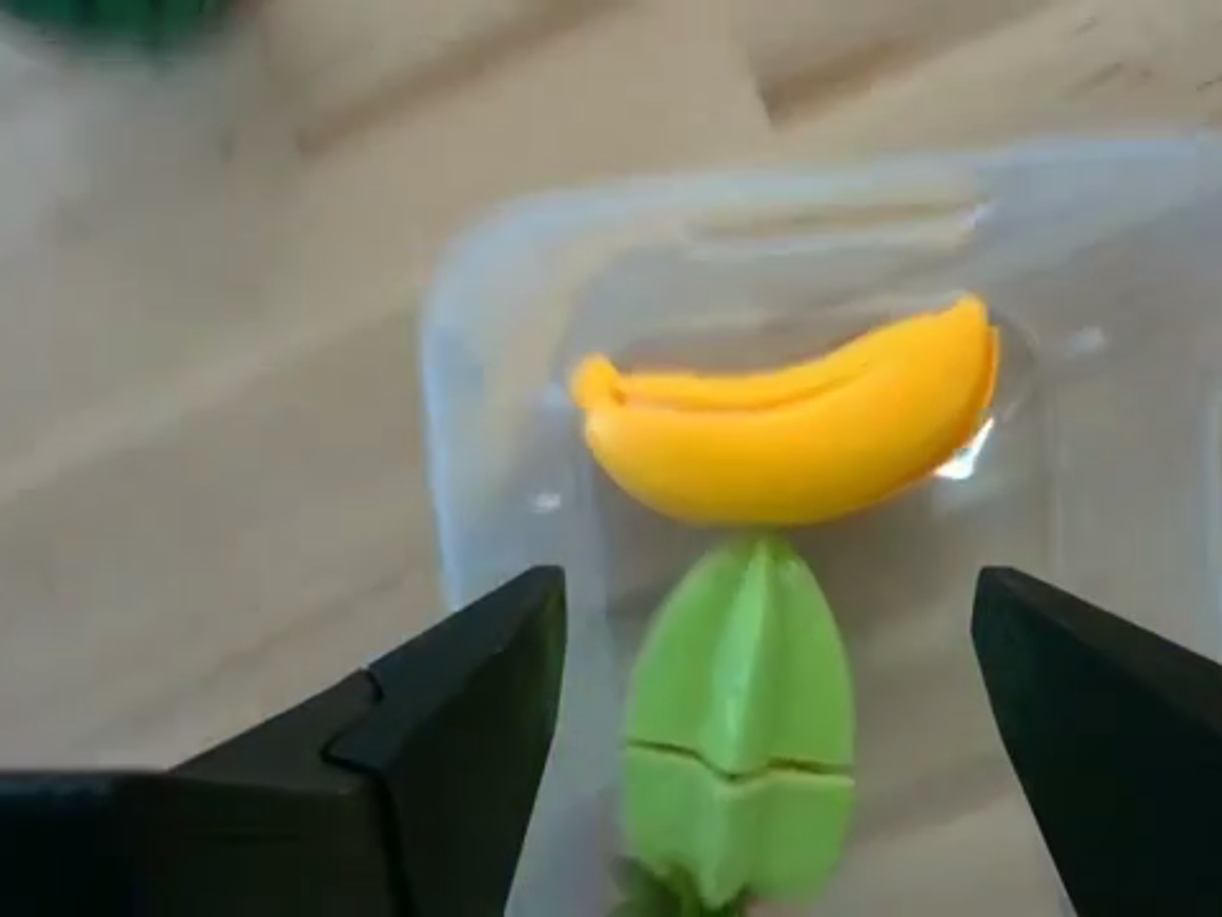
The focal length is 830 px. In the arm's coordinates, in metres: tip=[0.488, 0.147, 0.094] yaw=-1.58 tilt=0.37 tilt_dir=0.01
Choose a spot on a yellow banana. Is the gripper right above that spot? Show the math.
Yellow banana: at (785, 434)
Where the gripper would land: (767, 563)
Offset right in the image ≈ 0.004 m
Offset up in the image ≈ 0.026 m
Image right, in the arm's axes = (cos(yaw), sin(yaw)) = (cos(-1.58), sin(-1.58)) = (-0.009, -1.000)
Image up, in the arm's axes = (-sin(yaw), cos(yaw)) = (1.000, -0.009)
Move = offset right × image right + offset up × image up = 0.004 × (-0.009, -1.000) + 0.026 × (1.000, -0.009) = (0.026, -0.004) m
Target = tip + move = (0.488, 0.147) + (0.026, -0.004) = (0.514, 0.143) m
Length of the move = √(0.026² + (-0.004)²) = 0.026 m
Lined up (within 0.02 m)? 0.026 ≥ 0.02, so no
